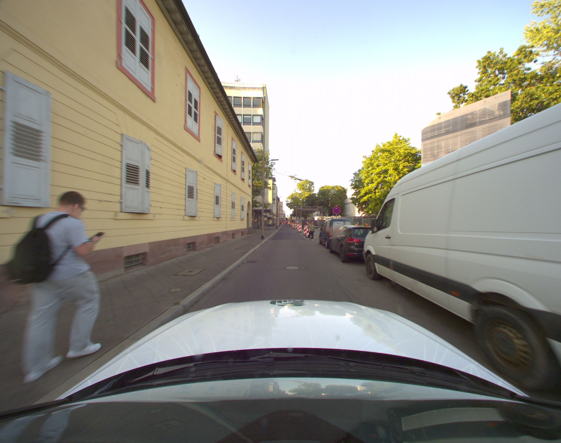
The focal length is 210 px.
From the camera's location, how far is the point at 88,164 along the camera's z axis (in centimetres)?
456

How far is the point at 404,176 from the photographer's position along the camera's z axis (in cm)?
437

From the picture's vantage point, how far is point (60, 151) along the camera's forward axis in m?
4.03

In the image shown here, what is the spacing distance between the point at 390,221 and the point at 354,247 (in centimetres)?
330

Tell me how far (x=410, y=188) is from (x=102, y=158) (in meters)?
6.76

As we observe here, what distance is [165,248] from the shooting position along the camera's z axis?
7437mm

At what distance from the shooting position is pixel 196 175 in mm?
9475

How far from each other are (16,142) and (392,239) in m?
6.80

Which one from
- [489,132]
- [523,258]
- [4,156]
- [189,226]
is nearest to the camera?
[523,258]

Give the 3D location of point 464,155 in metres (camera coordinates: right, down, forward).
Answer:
(2.39, -0.85, 2.80)

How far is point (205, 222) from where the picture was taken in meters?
11.1

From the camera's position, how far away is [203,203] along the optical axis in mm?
10873

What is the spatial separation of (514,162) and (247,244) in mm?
12906

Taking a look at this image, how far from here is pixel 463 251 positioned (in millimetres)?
2574

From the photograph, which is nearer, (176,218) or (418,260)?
(418,260)

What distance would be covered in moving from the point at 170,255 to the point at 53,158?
4628 mm

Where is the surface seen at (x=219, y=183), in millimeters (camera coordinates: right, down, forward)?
(-4130, -2320, 13362)

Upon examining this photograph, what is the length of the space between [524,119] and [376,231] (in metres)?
3.44

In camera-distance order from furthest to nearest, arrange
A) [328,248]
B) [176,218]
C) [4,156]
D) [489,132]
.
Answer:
[328,248] → [176,218] → [4,156] → [489,132]

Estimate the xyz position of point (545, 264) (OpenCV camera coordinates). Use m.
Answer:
(2.20, 0.37, 1.76)

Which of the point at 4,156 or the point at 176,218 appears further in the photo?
the point at 176,218

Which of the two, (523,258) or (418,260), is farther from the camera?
(418,260)

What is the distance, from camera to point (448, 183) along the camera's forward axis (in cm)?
299
